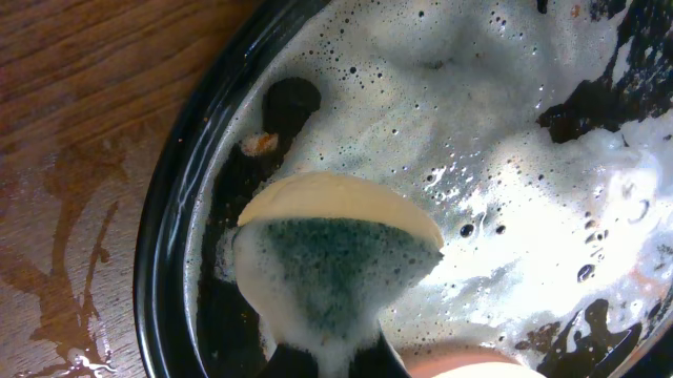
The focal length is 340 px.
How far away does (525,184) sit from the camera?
17.7 cm

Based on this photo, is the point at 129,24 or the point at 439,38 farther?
the point at 439,38

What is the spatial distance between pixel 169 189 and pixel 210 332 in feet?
0.235

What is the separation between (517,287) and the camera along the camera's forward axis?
0.198m

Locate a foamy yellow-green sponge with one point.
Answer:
(337,252)

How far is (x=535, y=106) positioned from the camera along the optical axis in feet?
0.535

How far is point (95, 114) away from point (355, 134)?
0.099 m

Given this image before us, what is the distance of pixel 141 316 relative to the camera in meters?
0.148

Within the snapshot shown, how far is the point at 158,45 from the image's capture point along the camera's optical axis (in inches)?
4.75

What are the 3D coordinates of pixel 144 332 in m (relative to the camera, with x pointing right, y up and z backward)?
(-0.086, -0.063, -0.150)

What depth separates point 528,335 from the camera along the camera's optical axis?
8.36 inches

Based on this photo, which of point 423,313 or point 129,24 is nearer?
point 129,24

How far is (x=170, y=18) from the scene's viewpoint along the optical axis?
11.9 centimetres

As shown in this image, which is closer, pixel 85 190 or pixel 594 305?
pixel 85 190

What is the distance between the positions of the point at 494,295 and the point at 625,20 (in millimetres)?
150

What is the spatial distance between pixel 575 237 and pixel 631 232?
0.038 meters

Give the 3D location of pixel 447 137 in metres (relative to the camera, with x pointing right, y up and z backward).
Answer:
(0.051, 0.024, -0.158)

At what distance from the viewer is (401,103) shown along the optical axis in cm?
14.7
